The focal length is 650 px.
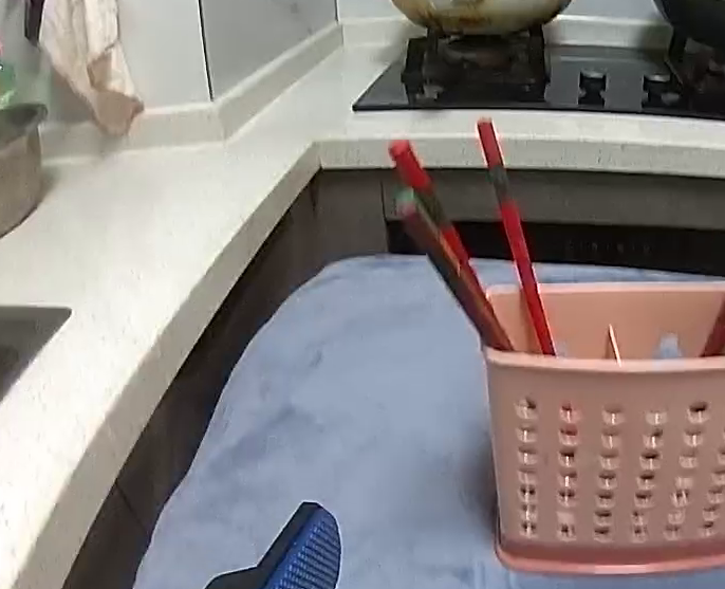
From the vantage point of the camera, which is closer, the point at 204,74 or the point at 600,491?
the point at 600,491

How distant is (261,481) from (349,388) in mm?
103

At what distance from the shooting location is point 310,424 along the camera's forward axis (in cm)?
45.6

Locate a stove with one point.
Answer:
[609, 80]

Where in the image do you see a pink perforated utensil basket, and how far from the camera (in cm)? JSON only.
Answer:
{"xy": [656, 456], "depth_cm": 27.0}

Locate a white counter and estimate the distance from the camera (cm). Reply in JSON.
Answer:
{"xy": [108, 272], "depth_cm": 59.0}

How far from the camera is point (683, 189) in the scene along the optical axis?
2.435ft

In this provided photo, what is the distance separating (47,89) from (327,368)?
684mm

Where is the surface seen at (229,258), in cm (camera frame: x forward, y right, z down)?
(60.5, -12.6, -3.4)

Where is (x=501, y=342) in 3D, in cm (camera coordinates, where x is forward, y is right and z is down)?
(26.8, 5.8, 2.0)

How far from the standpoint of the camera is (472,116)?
829 mm

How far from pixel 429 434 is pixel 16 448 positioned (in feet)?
0.965

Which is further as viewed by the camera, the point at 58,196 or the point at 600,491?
the point at 58,196

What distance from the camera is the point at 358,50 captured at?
1.252 m

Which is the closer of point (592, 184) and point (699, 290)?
point (699, 290)

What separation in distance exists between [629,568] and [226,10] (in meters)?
0.830

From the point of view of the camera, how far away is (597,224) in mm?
799

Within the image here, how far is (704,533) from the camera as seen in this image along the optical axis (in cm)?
29.1

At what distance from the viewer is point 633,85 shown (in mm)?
898

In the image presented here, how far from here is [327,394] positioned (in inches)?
18.98
